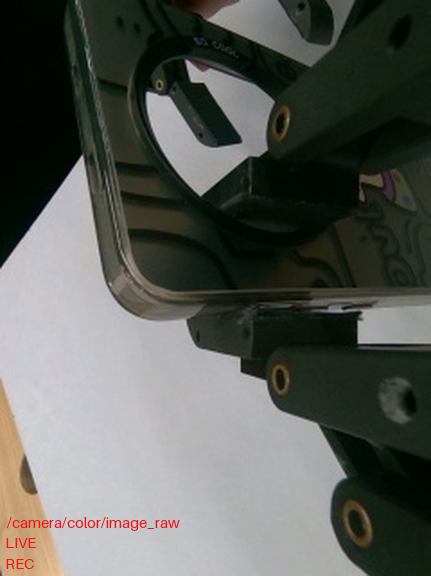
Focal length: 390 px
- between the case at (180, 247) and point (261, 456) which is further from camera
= point (261, 456)
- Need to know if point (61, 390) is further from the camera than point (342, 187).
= yep
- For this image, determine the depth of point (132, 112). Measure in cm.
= 6.9
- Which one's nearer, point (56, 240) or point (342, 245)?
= point (342, 245)
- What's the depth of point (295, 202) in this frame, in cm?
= 7.3
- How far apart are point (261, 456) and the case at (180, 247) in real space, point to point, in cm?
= 21.4
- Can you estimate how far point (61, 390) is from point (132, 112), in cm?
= 34.8
